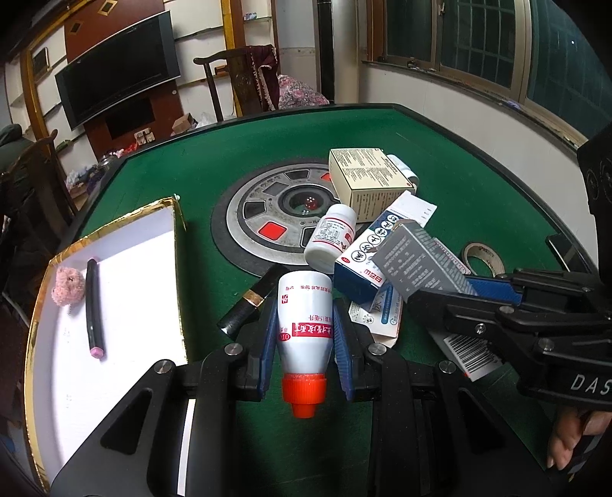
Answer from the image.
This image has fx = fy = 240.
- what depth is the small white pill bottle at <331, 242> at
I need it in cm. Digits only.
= 17.8
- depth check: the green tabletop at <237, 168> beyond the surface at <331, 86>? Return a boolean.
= False
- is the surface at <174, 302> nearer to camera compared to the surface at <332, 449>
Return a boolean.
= False
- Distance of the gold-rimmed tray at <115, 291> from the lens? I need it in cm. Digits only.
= 19.1
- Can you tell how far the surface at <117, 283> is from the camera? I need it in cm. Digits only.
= 19.7
